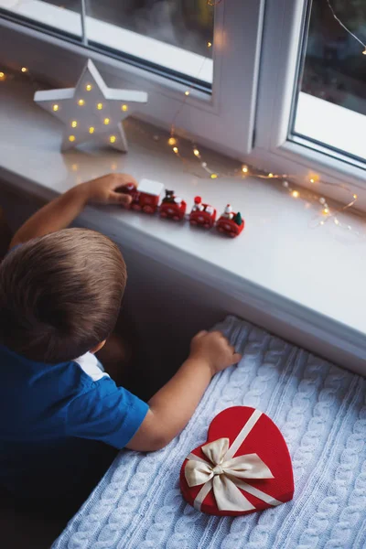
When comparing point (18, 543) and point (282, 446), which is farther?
point (18, 543)

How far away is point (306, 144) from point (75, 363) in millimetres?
590

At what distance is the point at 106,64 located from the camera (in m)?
1.25

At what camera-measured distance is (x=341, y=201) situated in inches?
45.1

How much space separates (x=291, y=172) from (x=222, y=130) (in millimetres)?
158

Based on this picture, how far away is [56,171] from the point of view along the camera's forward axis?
124cm

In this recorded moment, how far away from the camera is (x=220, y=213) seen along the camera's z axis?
1.15 metres

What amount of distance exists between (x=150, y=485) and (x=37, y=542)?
339 millimetres

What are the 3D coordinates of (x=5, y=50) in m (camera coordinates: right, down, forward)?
(-0.41, -0.52, 1.41)

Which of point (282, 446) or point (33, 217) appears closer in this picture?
point (282, 446)

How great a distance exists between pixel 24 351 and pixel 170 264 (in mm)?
387

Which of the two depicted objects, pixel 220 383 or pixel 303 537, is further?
pixel 220 383

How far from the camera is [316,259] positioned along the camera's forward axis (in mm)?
1066

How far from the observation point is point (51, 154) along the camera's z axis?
4.17ft

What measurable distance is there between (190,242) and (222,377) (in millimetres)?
254

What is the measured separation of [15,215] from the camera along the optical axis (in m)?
1.46

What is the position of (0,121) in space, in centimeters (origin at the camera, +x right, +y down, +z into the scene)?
(-40, -34, 134)

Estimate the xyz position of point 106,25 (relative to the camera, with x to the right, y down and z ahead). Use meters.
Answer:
(-0.16, -0.52, 1.26)

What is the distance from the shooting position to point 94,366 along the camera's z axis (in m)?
0.99

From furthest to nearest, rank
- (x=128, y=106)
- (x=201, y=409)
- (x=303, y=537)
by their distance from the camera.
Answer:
(x=128, y=106) → (x=201, y=409) → (x=303, y=537)

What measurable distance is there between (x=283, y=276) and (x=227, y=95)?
1.18 ft

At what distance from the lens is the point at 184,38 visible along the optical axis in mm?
1178

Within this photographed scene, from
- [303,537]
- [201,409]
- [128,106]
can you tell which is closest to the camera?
[303,537]
